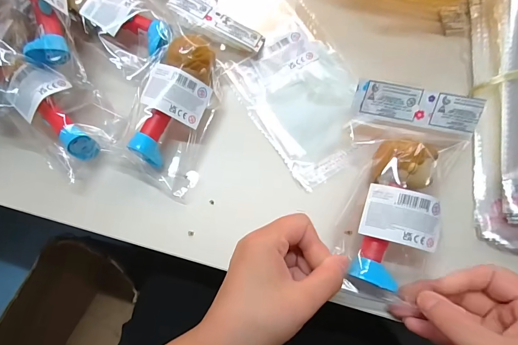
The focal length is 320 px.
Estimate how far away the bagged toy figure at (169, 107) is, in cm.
29.4
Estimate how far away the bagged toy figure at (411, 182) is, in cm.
26.2
